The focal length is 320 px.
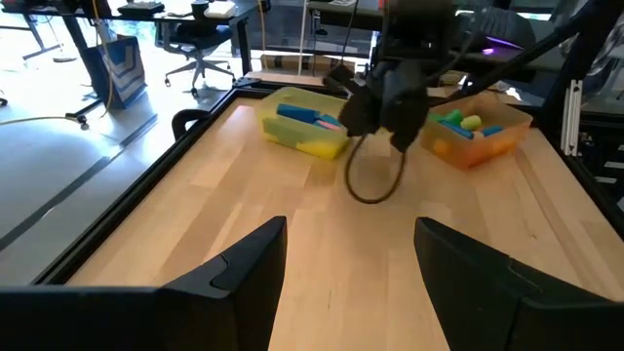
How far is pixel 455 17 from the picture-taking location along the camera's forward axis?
0.375 meters

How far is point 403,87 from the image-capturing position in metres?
0.363

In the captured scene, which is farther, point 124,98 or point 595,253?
point 124,98

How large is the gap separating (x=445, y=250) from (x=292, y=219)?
386 mm

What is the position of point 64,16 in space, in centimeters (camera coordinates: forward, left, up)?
(193.7, 154.9, 100.8)

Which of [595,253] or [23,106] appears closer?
[595,253]

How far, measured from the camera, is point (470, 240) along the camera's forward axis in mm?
85

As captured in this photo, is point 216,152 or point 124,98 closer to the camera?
point 216,152

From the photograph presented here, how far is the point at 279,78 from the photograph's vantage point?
0.877 meters

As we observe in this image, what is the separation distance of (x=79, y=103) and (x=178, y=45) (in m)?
0.975

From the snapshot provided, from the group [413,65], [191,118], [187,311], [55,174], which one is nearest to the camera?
[187,311]

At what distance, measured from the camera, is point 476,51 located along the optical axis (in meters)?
0.899

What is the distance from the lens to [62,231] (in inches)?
62.41

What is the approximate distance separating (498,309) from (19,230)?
217.6cm

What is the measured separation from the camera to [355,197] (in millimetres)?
501

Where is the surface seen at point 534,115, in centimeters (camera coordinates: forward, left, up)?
(69.5, -48.9, 14.1)

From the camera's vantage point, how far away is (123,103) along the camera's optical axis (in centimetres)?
263.6

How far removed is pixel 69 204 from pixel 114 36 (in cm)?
156.9

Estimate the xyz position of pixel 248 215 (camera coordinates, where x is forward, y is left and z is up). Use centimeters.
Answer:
(46.7, 9.8, -5.5)

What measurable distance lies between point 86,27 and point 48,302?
10.380ft

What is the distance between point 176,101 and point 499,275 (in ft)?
10.124

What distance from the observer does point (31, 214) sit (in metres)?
1.679

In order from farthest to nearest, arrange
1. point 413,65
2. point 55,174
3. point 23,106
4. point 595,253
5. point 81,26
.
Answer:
point 23,106 → point 81,26 → point 55,174 → point 595,253 → point 413,65
